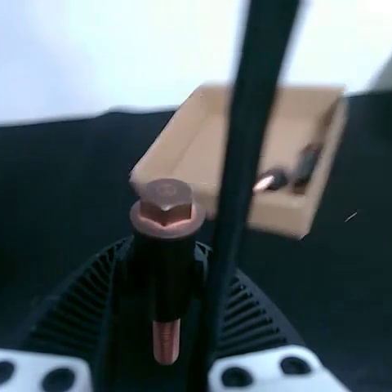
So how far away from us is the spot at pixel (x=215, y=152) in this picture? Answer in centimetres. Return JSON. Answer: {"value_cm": 40.4}
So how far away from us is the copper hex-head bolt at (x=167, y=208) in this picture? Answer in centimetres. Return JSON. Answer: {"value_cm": 10.2}
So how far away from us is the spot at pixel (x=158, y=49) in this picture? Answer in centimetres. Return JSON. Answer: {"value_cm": 43.3}
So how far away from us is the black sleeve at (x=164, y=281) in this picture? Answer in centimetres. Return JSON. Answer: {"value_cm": 11.2}
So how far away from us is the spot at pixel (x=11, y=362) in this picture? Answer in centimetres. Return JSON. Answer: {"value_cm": 7.3}
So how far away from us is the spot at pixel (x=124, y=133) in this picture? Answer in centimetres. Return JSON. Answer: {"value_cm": 45.2}
